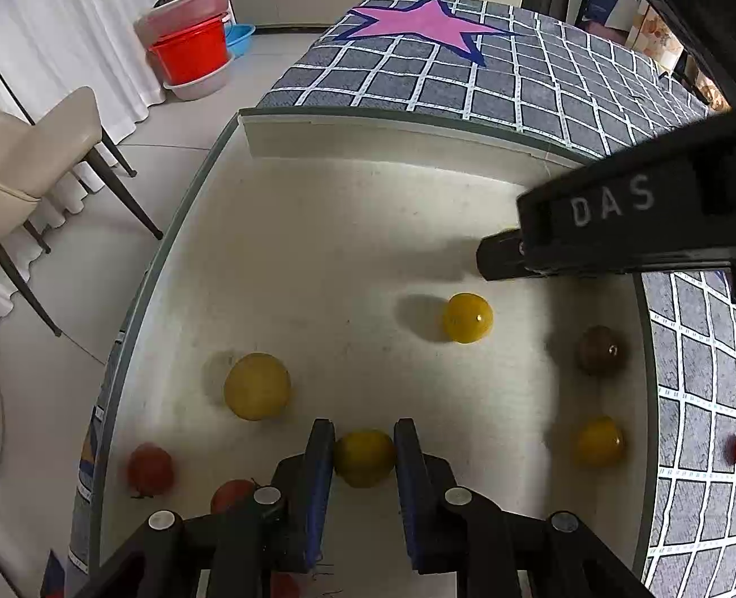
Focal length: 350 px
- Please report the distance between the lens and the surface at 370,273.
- The surface at 370,273 sits about 15.7 cm away.
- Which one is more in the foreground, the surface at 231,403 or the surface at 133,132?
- Going with the surface at 231,403.
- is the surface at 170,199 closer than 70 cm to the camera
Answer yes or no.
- No
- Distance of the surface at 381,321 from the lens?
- 14.7 cm from the camera.
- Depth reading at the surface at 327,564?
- That's 10.3 cm.
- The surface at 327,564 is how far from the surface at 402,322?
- Straight line: 10.4 cm.
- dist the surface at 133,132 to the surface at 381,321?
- Estimated: 162.3 cm.
